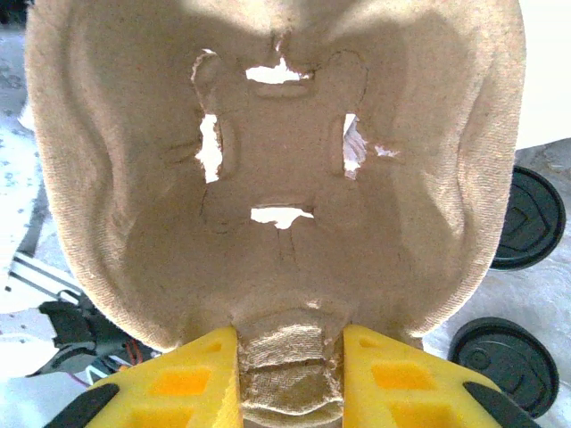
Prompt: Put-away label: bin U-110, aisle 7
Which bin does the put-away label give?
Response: U-110

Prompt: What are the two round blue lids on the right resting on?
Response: The round lid-like things are black, not blue; they rest on a pale surface.

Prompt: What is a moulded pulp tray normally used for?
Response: Holding or cushioning items

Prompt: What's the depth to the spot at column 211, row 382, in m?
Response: 0.065

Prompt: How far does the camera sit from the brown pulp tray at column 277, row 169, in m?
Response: 0.107

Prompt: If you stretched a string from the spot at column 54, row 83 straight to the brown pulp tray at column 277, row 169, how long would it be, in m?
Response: 0.059

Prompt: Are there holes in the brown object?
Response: Yes, there are several.

